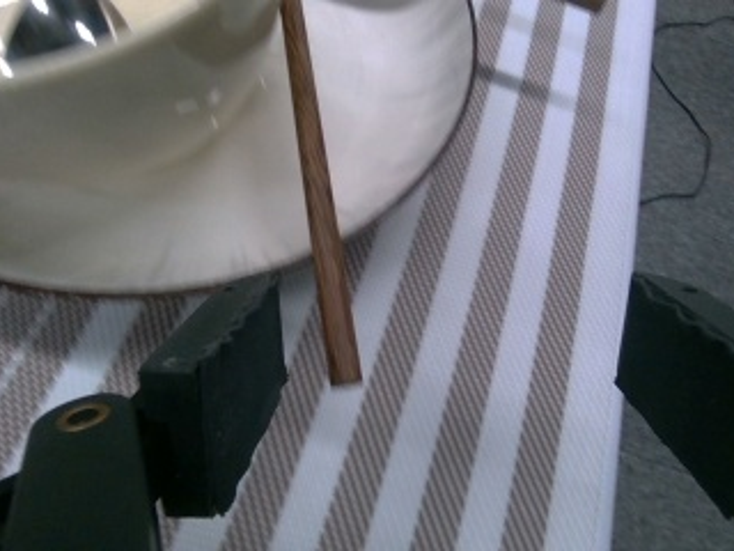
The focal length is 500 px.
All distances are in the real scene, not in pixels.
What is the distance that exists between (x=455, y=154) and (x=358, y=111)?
3.6 cm

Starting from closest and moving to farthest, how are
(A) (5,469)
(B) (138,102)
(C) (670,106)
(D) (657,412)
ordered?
(D) (657,412) < (B) (138,102) < (A) (5,469) < (C) (670,106)

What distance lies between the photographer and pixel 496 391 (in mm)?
142

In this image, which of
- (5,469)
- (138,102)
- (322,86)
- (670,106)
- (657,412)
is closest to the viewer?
(657,412)

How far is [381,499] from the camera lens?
0.427 feet

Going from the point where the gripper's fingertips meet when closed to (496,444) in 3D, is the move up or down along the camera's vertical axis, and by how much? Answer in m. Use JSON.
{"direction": "down", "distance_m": 0.041}

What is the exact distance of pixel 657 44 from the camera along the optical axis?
108.9 centimetres

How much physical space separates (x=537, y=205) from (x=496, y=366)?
0.059m

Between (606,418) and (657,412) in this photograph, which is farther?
(606,418)

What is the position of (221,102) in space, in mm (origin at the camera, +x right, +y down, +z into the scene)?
(-40, -48, 140)

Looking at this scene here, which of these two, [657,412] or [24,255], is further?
[24,255]

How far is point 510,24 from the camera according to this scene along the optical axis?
0.197m

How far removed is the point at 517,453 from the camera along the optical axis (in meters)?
0.136

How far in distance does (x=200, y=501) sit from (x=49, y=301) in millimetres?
103

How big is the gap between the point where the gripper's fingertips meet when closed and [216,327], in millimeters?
53

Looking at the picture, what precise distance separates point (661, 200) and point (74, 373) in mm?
1051

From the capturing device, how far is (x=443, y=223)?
0.162m

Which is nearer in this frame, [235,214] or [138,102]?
[138,102]

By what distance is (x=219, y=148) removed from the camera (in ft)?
0.517

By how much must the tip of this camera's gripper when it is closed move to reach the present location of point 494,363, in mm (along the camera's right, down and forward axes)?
(20, 20, 34)

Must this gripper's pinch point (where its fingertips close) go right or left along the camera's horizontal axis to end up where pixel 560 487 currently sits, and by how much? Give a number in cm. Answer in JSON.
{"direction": "right", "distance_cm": 3.5}

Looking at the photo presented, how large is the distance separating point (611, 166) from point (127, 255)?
161 millimetres

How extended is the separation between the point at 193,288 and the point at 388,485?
71mm

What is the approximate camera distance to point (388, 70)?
0.561ft

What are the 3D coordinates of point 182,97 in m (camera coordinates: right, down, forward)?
(-0.041, -0.040, 0.114)

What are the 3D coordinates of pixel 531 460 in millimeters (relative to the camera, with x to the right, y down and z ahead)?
(46, 51, 135)

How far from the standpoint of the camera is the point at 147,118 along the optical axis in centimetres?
11.1
